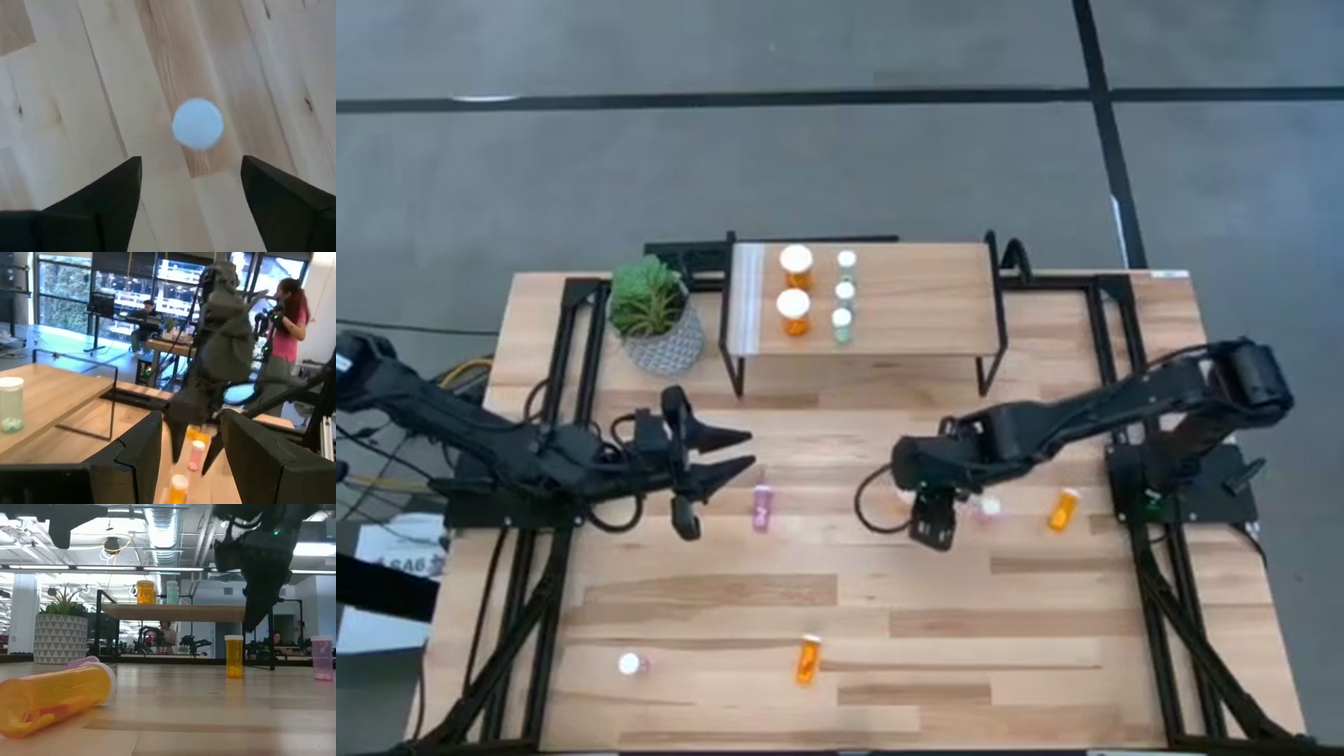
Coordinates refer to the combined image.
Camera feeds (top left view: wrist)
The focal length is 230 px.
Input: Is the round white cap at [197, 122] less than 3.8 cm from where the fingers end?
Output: yes
